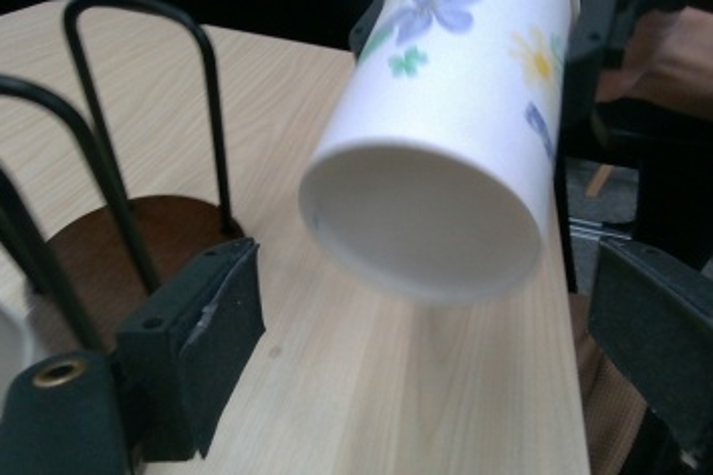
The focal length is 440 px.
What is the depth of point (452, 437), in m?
0.19
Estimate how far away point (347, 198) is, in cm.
9.7
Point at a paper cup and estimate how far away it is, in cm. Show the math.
Pixel: (425, 188)
Edges: (326, 132), (554, 151)
Size in the image = sqrt((554 - 326)^2 + (151 - 132)^2) = 229 px
True size ≈ 5.0 cm
Depth = focal length * true size / size in the image = 440 * 5.0 / 229 = 9.6 cm
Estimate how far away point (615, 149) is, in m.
0.34
